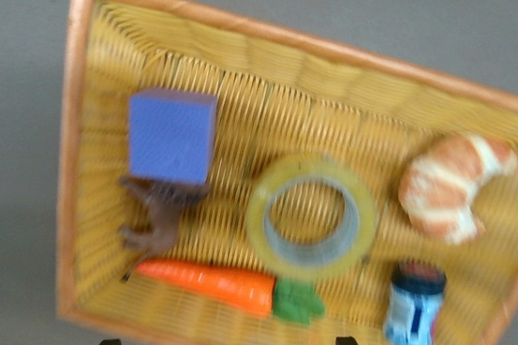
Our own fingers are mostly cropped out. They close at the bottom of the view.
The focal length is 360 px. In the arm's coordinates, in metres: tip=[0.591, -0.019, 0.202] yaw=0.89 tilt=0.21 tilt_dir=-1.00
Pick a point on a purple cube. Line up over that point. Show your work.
Purple cube: pixel (171, 123)
Going straight down, the gripper lands at: (251, 222)
Error right in the image: about -0.056 m
Error up in the image: about 0.087 m
Image right, in the arm's axes = (cos(yaw), sin(yaw)) = (cos(0.89), sin(0.89)) = (0.629, 0.777)
Image up, in the arm's axes = (-sin(yaw), cos(yaw)) = (-0.777, 0.629)
Move = error right * image right + error up * image up = -0.056 * (0.629, 0.777) + 0.087 * (-0.777, 0.629) = (-0.103, 0.011) m
Target = tip + move = (0.591, -0.019) + (-0.103, 0.011) = (0.488, -0.008) m
Distance to move = sqrt((-0.103)^2 + 0.011^2) = 0.104 m
Lined up before moving (within 0.02 m)? 0.104 >= 0.02, so no
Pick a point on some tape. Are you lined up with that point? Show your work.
Tape: pixel (323, 259)
Going straight down, the gripper lands at: (251, 222)
Error right in the image: about 0.065 m
Error up in the image: about -0.039 m
Image right, in the arm's axes = (cos(yaw), sin(yaw)) = (cos(0.89), sin(0.89)) = (0.629, 0.777)
Image up, in the arm's axes = (-sin(yaw), cos(yaw)) = (-0.777, 0.629)
Move = error right * image right + error up * image up = 0.065 * (0.629, 0.777) + (-0.039) * (-0.777, 0.629) = (0.071, 0.026) m
Target = tip + move = (0.591, -0.019) + (0.071, 0.026) = (0.662, 0.007) m
Distance to move = sqrt(0.071^2 + 0.026^2) = 0.076 m
Lined up (within 0.02 m)? 0.076 >= 0.02, so no
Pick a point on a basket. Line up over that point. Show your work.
Basket: pixel (296, 92)
Going straight down, the gripper lands at: (251, 222)
Error right in the image: about 0.039 m
Error up in the image: about 0.108 m
Image right, in the arm's axes = (cos(yaw), sin(yaw)) = (cos(0.89), sin(0.89)) = (0.629, 0.777)
Image up, in the arm's axes = (-sin(yaw), cos(yaw)) = (-0.777, 0.629)
Move = error right * image right + error up * image up = 0.039 * (0.629, 0.777) + 0.108 * (-0.777, 0.629) = (-0.059, 0.098) m
Target = tip + move = (0.591, -0.019) + (-0.059, 0.098) = (0.532, 0.079) m
Distance to move = sqrt((-0.059)^2 + 0.098^2) = 0.114 m
Lined up before moving (within 0.02 m)? 0.114 >= 0.02, so no
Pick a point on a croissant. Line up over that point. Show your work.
Croissant: pixel (440, 184)
Going straight down, the gripper lands at: (251, 222)
Error right in the image: about 0.156 m
Error up in the image: about 0.035 m
Image right, in the arm's axes = (cos(yaw), sin(yaw)) = (cos(0.89), sin(0.89)) = (0.629, 0.777)
Image up, in the arm's axes = (-sin(yaw), cos(yaw)) = (-0.777, 0.629)
Move = error right * image right + error up * image up = 0.156 * (0.629, 0.777) + 0.035 * (-0.777, 0.629) = (0.071, 0.143) m
Target = tip + move = (0.591, -0.019) + (0.071, 0.143) = (0.662, 0.124) m
Distance to move = sqrt(0.071^2 + 0.143^2) = 0.160 m
Lined up before moving (within 0.02 m)? 0.160 >= 0.02, so no
